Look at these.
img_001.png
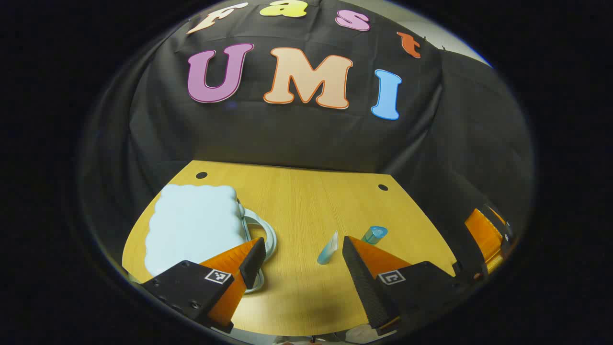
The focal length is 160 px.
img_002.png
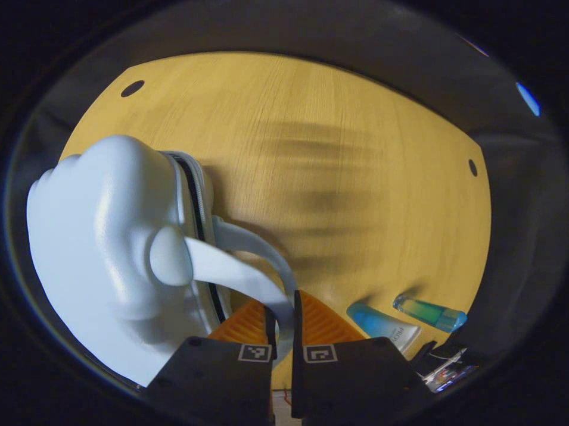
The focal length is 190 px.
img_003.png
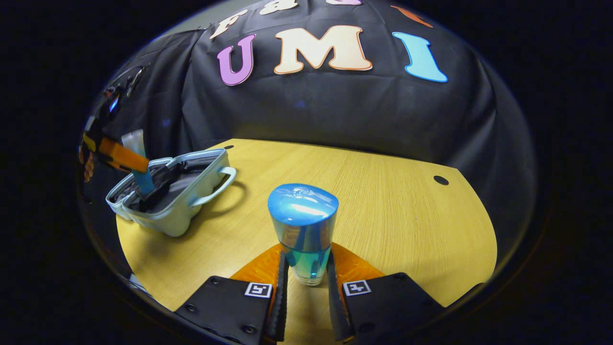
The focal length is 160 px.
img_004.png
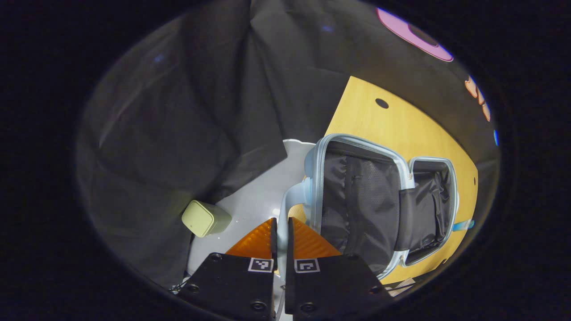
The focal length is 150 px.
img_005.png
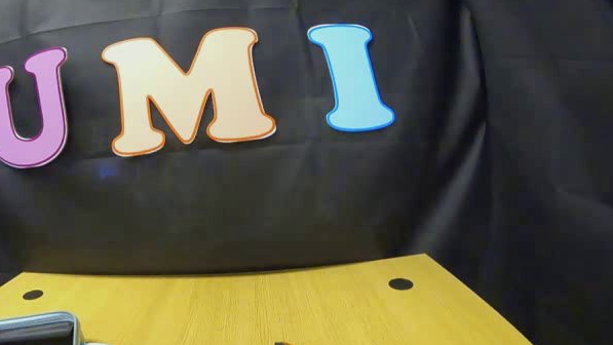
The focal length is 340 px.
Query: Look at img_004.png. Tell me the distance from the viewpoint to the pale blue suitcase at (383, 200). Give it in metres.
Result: Roughly 0.197 metres.
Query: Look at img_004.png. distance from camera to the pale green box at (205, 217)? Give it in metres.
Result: Maybe 0.601 metres.
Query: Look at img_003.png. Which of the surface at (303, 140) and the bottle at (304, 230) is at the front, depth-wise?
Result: The nearer one is the bottle at (304, 230).
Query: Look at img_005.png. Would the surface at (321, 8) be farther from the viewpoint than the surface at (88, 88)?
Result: Yes.
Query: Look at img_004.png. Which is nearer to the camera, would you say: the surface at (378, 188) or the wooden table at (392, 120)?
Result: The surface at (378, 188) is closest.
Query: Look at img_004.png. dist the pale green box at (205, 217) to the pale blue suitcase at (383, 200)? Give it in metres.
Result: approx 0.750 metres
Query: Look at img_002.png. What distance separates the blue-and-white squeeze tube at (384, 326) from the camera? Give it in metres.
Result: It's about 0.159 metres away.
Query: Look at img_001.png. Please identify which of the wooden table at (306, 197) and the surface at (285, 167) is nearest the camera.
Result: Should be the wooden table at (306, 197).
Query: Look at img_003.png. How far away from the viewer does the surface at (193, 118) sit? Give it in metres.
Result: It's 0.738 metres away.
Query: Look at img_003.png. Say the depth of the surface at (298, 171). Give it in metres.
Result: I'd estimate 0.420 metres.
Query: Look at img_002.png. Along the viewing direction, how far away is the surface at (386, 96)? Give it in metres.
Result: About 0.283 metres.
